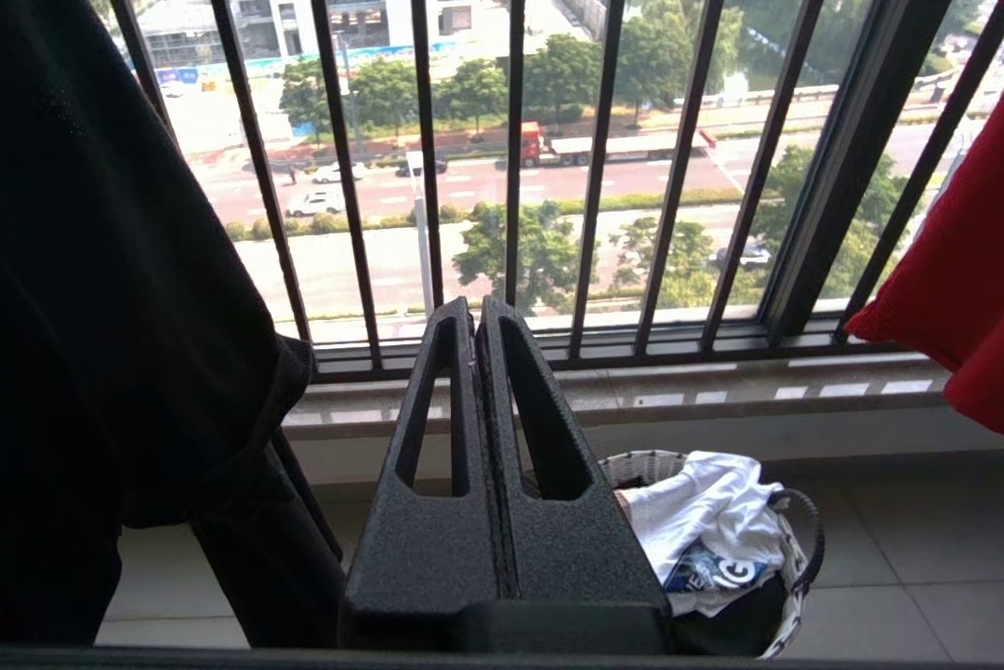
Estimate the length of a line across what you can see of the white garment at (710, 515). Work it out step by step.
Physical size ≈ 20.2 cm
Endpoints: (685, 463), (747, 591)
Size in the image = √((747 - 685)² + (591 - 463)²) = 142 px
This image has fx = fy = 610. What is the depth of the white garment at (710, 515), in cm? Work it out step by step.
Depth = focal length × physical size / size in the image = 610 × 20.2 / 142 = 86.8 cm
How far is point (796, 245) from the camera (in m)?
1.108
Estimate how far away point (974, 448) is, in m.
1.251
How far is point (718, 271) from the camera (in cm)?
113.0
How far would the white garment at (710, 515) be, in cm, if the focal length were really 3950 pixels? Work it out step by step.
Depth = focal length × physical size / size in the image = 3950 × 20.2 / 142 = 561.9 cm
